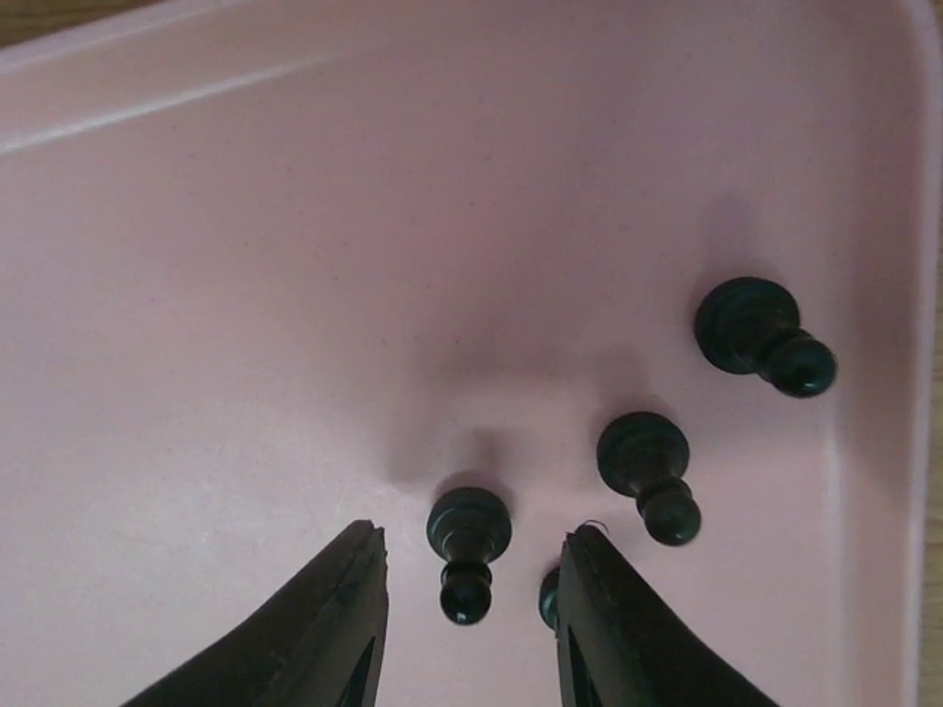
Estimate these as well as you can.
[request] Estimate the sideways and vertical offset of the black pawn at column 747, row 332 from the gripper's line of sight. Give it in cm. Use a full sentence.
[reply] Centering the claw on the black pawn at column 747, row 332 means moving it 3.9 cm to the right and 3.8 cm up.
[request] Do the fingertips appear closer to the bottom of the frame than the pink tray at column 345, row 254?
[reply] Yes.
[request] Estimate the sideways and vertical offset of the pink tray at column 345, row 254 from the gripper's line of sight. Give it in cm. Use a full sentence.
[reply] Centering the claw on the pink tray means moving it 2.2 cm to the left and 4.6 cm up.
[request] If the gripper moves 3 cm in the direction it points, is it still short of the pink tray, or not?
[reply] No.
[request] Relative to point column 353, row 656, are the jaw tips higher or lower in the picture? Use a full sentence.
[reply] The jaw tips are higher in the picture.
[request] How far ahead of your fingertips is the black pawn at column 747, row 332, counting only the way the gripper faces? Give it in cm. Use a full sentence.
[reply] Along the gripper's pointing direction, the black pawn at column 747, row 332 lies ahead of the fingertips by 0.7 cm.
